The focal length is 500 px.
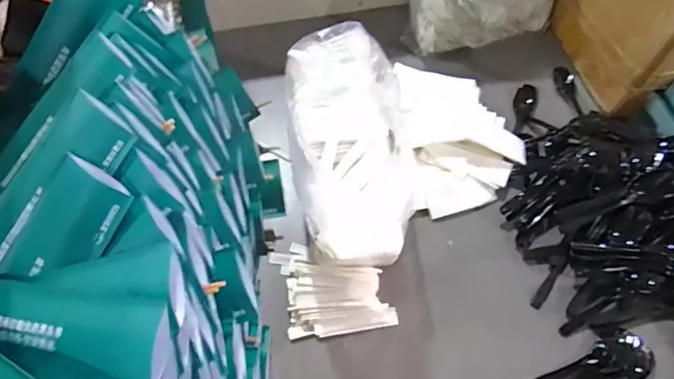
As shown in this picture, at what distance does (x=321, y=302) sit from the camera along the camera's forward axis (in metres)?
0.576

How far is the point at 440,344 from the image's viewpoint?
1.885 ft

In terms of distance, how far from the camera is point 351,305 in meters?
0.575

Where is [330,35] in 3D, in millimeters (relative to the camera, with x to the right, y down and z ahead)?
(-8, -193, 630)

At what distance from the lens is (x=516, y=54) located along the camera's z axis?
2.639 feet

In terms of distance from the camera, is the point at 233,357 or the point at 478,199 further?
the point at 478,199

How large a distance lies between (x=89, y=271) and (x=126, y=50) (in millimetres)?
226

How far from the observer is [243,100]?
2.139ft

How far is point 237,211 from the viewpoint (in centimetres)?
54.3

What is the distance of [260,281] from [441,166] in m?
0.281

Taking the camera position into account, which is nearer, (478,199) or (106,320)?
(106,320)

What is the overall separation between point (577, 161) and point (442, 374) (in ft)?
1.046

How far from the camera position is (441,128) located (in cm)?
69.6

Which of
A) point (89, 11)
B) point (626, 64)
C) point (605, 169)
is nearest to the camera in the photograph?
point (89, 11)

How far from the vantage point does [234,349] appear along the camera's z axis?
0.485 meters

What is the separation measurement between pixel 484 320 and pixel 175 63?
0.458 m

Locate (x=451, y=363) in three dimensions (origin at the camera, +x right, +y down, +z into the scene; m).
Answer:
(0.129, 0.197, 0.566)

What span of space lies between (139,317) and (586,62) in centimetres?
72.6

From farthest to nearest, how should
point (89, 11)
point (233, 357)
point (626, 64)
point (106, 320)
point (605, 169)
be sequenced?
point (626, 64)
point (605, 169)
point (89, 11)
point (233, 357)
point (106, 320)

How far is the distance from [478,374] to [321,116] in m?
0.345

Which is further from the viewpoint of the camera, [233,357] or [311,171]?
[311,171]

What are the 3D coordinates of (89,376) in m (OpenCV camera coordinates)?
(-0.199, 0.150, 0.404)

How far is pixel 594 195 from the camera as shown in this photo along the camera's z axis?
0.624 m
